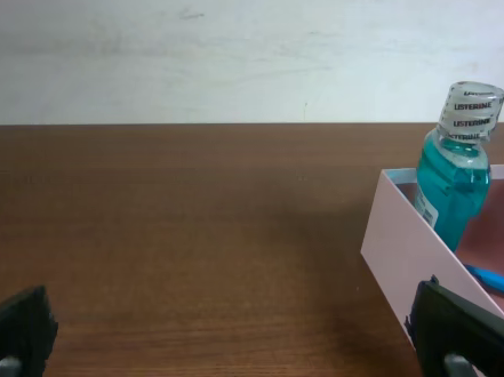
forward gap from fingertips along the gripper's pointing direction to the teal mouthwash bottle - 0.146 m
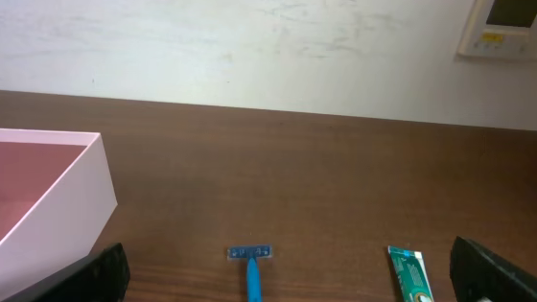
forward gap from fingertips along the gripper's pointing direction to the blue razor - 0.161 m
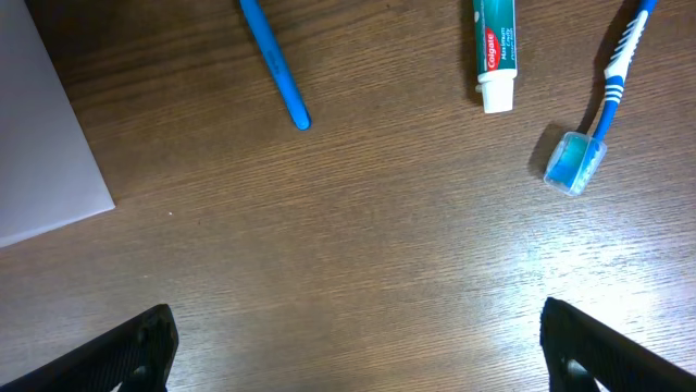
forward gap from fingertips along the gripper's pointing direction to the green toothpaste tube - 0.147 m
